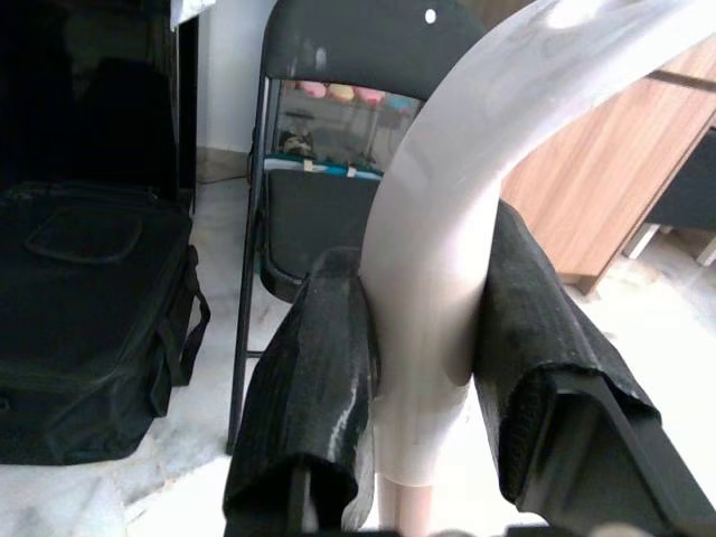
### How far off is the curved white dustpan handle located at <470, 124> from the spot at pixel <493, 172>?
0.3 inches

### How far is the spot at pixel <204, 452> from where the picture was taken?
30.9 inches

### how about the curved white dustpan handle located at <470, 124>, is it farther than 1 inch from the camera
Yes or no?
yes

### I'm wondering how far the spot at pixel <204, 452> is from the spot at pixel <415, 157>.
33.4 inches

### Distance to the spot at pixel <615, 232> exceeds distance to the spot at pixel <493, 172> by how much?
49.1 inches

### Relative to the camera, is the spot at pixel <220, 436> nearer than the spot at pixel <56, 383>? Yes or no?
no

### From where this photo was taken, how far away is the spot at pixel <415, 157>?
2.6 inches

